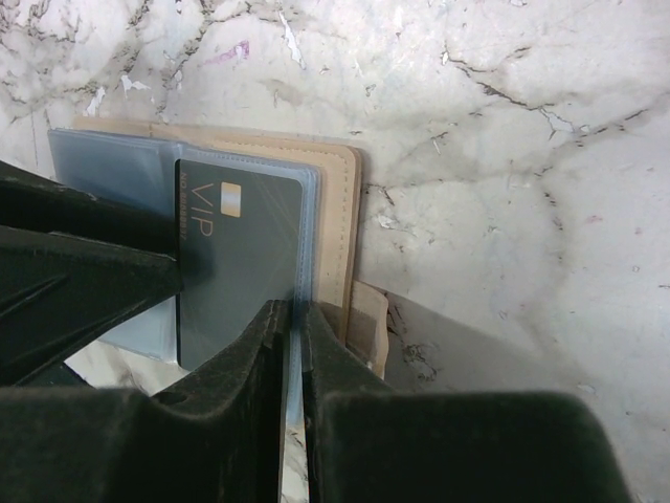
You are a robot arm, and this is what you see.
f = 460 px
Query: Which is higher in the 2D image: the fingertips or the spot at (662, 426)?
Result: the fingertips
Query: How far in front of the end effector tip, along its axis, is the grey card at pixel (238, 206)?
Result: ~3.1 centimeters
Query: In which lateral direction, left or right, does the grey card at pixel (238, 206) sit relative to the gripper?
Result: left
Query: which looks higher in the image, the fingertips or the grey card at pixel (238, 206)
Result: the grey card at pixel (238, 206)
